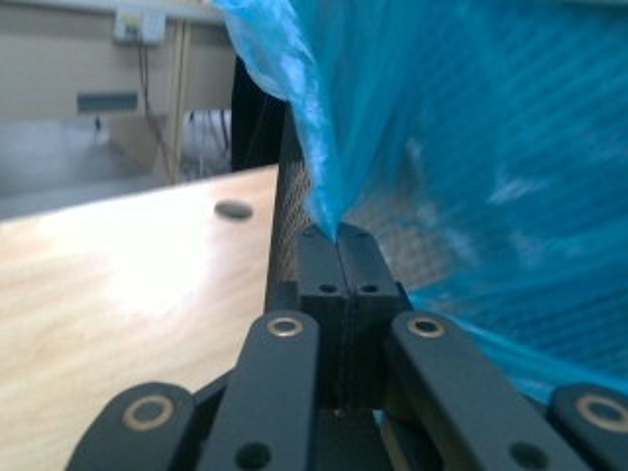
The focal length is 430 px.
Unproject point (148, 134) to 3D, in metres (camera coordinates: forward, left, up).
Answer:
(1.680, 0.672, 0.409)

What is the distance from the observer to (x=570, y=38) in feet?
0.434

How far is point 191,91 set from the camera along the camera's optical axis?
5.161 feet

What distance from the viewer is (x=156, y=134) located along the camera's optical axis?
161.1cm

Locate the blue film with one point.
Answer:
(332, 210)

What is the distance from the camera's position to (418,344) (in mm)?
68

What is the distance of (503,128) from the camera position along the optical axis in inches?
5.78

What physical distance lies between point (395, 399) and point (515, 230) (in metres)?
0.097

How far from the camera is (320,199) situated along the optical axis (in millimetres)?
116

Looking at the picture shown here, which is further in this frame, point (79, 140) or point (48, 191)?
point (79, 140)

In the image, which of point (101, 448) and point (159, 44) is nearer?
point (101, 448)

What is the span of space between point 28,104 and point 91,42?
0.885 ft

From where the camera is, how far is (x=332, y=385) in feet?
0.274

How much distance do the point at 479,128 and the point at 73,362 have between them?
295mm

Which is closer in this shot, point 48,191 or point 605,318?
point 605,318

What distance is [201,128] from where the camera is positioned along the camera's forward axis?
2.144 m

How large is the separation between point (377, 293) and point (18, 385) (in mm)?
287

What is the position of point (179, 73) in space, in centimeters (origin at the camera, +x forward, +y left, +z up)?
(150.1, 48.5, 58.2)
